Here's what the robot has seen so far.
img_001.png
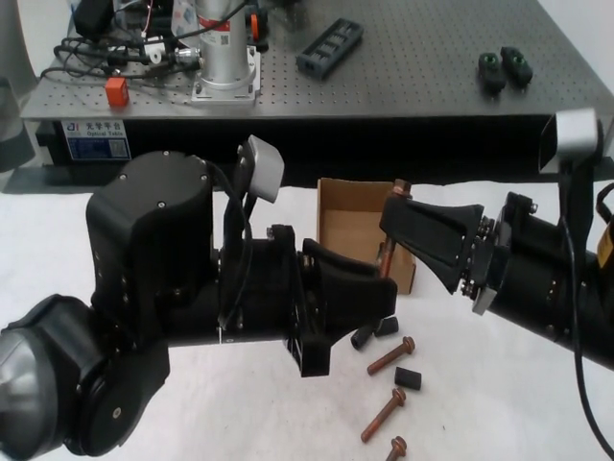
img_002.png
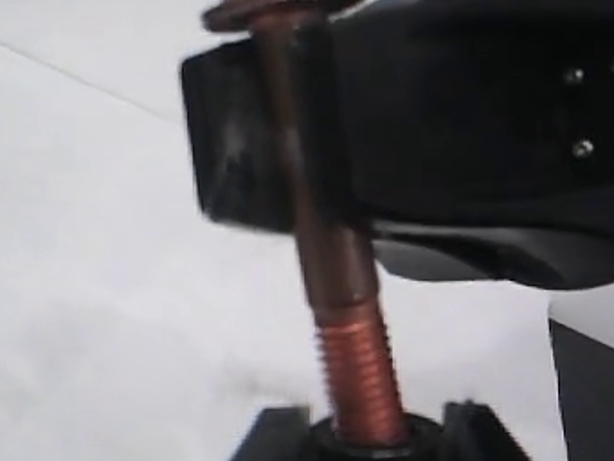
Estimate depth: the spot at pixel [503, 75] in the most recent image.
approximately 5.1 inches
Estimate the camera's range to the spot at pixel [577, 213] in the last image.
approximately 5.2 inches
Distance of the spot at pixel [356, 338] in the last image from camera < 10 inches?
yes
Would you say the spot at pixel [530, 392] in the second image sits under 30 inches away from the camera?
yes
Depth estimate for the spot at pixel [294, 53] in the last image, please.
approximately 4.5 inches
